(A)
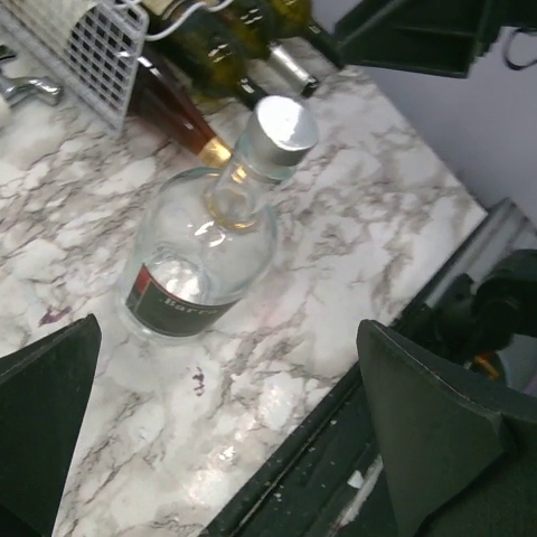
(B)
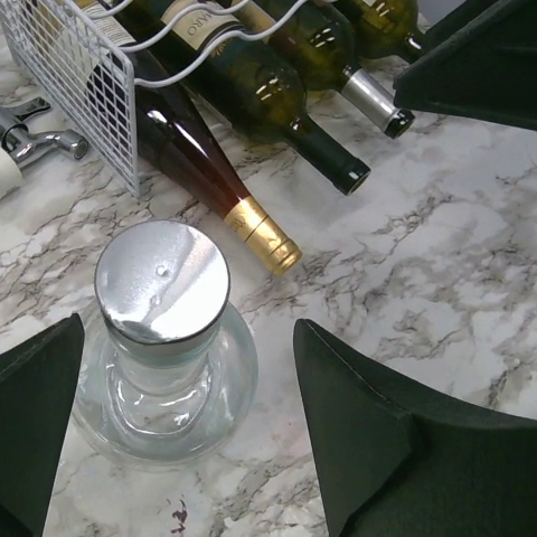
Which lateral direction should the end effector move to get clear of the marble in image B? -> left
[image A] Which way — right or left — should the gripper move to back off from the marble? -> right
